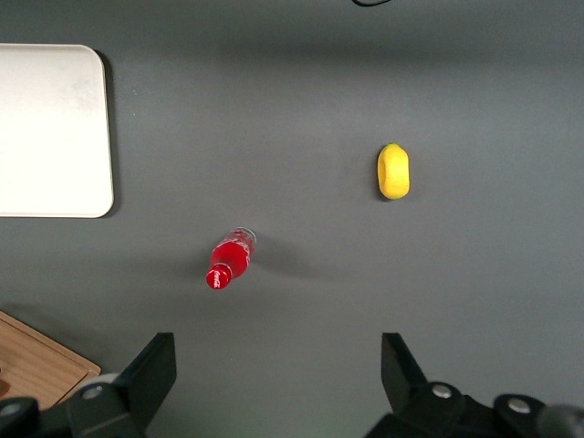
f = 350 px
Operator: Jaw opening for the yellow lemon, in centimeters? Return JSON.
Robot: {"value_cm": 4.9}
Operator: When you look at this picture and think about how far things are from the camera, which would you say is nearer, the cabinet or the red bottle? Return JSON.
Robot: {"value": "red bottle"}
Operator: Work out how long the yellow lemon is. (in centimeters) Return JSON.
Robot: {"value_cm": 8.7}
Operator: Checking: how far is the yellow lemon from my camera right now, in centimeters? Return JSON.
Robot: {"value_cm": 52.9}
